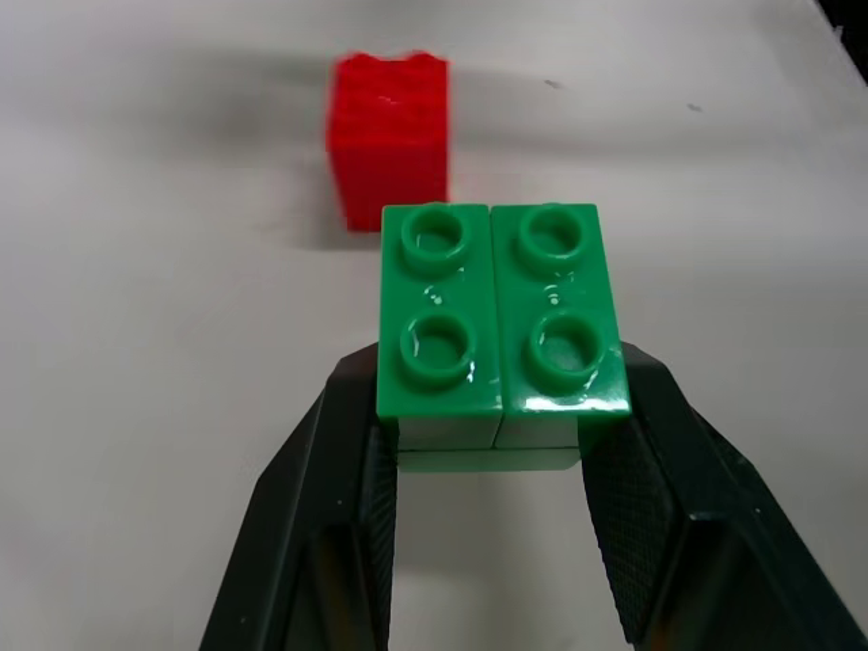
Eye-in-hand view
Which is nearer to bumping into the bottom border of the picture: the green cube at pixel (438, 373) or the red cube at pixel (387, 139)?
the green cube
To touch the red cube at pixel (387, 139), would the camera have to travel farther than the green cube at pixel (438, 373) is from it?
yes
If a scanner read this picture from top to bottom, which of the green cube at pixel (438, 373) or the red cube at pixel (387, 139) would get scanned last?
the green cube
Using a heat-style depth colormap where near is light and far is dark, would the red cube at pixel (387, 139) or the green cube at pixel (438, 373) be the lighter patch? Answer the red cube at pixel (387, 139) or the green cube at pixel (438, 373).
the green cube
